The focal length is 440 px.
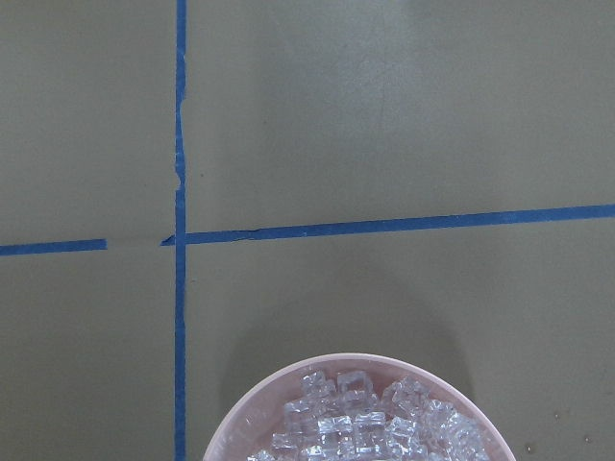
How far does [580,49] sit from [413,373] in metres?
0.31

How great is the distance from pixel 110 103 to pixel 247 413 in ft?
1.05

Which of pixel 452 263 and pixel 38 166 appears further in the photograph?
pixel 38 166

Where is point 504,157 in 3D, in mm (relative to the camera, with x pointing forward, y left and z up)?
(372, -164, 60)

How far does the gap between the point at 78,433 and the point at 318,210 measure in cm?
29.1

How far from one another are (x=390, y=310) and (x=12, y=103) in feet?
1.39

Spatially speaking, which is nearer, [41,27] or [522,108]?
[522,108]

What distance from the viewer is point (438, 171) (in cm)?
37.8

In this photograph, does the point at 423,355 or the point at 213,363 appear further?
the point at 213,363

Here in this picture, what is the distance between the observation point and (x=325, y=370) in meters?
0.32

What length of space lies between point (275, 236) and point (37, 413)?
0.886 ft

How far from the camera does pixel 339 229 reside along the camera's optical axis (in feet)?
1.26

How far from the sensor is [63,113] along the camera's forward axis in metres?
0.44

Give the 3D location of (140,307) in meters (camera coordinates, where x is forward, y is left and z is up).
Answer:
(0.401, 0.151, -0.071)

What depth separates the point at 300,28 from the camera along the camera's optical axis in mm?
413

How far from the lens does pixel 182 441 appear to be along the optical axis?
0.38 metres

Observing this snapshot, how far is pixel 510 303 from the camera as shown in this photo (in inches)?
14.05

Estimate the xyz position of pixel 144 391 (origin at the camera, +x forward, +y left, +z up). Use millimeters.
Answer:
(390, 144, -143)

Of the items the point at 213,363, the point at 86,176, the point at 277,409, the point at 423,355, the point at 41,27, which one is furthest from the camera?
the point at 41,27

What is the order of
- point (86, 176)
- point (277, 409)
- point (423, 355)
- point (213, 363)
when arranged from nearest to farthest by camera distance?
point (277, 409), point (423, 355), point (213, 363), point (86, 176)

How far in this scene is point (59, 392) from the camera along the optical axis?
0.40 m

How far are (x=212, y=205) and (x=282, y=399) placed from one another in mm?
179

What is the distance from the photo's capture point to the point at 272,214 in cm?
39.4
